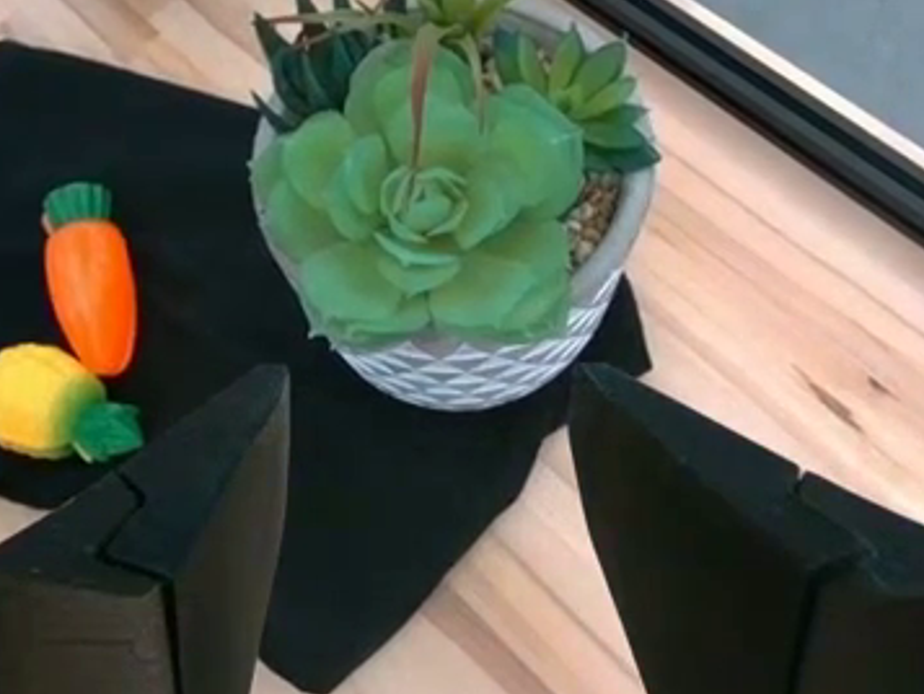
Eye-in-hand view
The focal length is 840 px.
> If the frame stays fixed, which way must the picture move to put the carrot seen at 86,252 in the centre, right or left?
Right
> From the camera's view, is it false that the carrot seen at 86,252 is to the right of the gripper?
Yes
